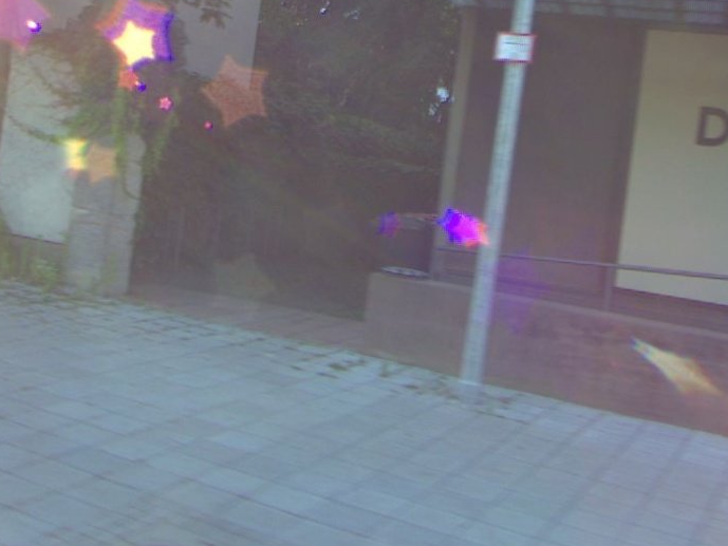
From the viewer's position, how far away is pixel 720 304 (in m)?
10.6

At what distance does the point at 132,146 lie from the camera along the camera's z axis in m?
9.71

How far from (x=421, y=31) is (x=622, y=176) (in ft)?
67.3

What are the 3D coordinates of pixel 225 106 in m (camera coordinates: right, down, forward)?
(-1.86, -2.14, 13.71)

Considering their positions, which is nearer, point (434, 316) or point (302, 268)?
point (434, 316)

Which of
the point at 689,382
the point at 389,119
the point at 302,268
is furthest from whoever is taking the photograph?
the point at 389,119

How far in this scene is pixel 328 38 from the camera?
25.7 m

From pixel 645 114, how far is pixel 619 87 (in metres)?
0.37

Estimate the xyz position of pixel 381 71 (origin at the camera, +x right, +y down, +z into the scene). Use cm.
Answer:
(42, -473, 2529)

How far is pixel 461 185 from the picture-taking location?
34.7ft

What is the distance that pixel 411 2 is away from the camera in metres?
27.8

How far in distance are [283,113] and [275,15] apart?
2614 cm

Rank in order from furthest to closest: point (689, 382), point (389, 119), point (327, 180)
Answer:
point (389, 119) > point (327, 180) > point (689, 382)

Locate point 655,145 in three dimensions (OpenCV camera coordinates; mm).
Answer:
(2885, -1249, 10726)

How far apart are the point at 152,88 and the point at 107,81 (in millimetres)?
432

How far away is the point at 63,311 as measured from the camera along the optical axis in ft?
28.1

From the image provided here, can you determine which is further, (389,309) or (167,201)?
(167,201)

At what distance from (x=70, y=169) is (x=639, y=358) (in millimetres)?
5420

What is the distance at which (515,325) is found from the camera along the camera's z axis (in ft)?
26.7

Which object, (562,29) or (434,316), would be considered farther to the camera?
(562,29)

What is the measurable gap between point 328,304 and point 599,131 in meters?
3.38

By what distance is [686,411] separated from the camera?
768 centimetres

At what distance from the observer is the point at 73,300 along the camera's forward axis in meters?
9.11
